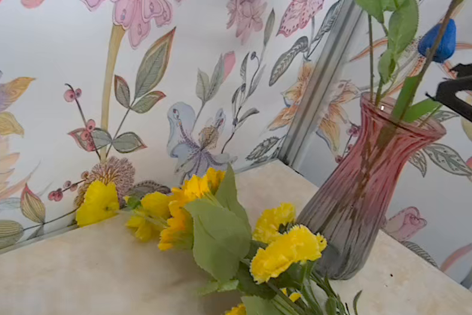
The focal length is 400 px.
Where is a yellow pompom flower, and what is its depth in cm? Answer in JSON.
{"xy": [301, 245], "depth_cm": 34.6}
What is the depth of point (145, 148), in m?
0.531
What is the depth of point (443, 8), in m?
0.641
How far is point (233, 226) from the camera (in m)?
0.396
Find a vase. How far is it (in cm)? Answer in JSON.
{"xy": [344, 212], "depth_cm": 50.8}
